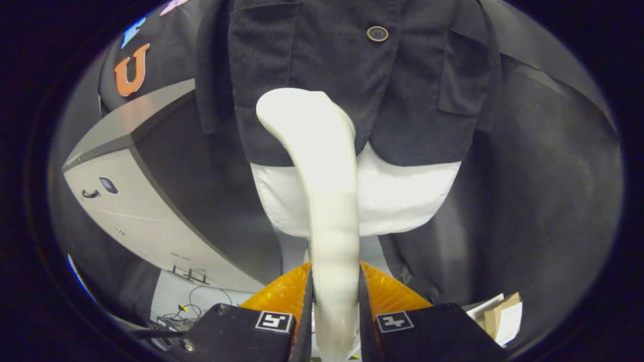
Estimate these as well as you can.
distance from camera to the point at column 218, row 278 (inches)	16.3
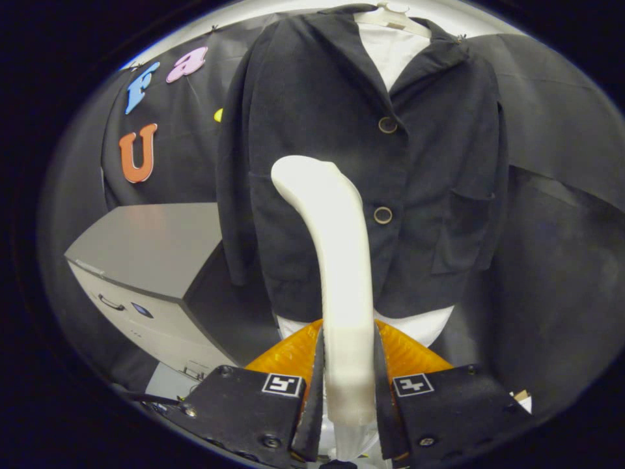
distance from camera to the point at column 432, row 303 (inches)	10.9
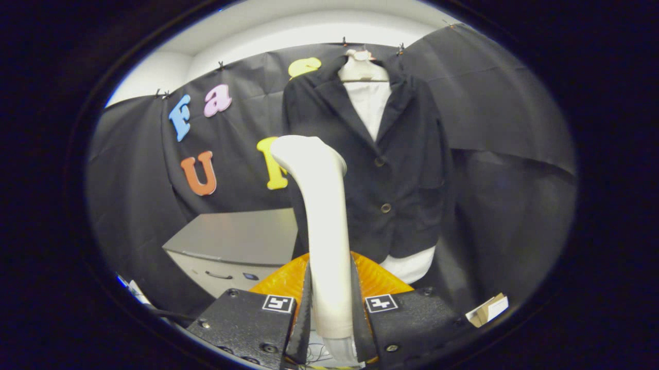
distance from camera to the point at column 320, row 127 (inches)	13.3
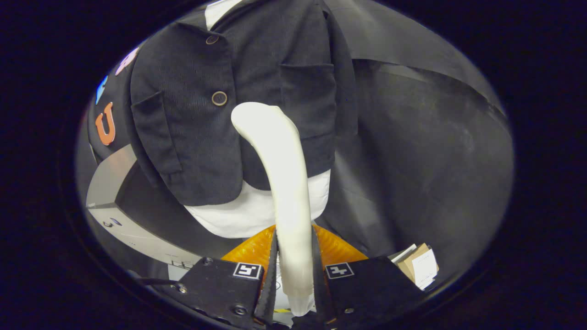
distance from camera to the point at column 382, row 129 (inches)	16.8
